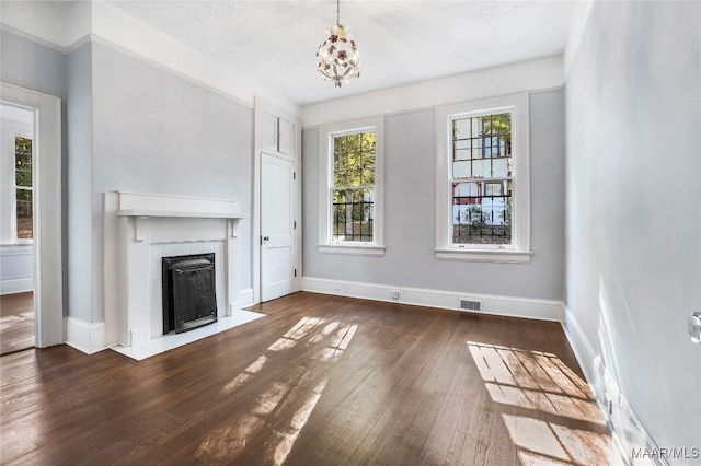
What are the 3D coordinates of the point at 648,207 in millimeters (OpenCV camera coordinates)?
(1295, -112, 1413)

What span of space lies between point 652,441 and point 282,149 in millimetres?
4908

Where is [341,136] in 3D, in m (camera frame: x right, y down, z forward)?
(-0.15, -1.58, 5.32)

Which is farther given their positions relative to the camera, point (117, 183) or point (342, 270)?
point (342, 270)

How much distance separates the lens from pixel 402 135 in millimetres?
4699

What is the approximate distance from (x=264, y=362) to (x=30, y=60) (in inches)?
134

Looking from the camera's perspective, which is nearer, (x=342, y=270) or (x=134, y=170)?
(x=134, y=170)

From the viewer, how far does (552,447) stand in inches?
66.1

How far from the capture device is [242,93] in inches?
173

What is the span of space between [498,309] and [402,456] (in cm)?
300

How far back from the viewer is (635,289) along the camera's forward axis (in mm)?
1558

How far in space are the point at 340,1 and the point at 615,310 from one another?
3.18 metres

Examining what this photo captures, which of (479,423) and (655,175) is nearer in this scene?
(655,175)

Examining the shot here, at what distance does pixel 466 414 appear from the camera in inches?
78.5

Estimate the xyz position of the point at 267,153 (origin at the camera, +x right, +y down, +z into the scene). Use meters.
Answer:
(-1.22, -1.17, 4.81)

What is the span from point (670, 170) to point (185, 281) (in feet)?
12.5

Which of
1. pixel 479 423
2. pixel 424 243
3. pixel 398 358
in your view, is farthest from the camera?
pixel 424 243

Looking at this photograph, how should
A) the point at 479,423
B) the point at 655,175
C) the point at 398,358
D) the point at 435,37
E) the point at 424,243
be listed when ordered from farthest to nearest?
the point at 424,243 > the point at 435,37 > the point at 398,358 > the point at 479,423 > the point at 655,175

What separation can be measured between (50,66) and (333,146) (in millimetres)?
3433

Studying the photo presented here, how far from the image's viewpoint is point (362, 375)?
98.3 inches

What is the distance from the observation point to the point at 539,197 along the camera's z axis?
3943 millimetres

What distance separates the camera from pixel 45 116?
300 cm

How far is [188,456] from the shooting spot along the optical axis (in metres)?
1.61
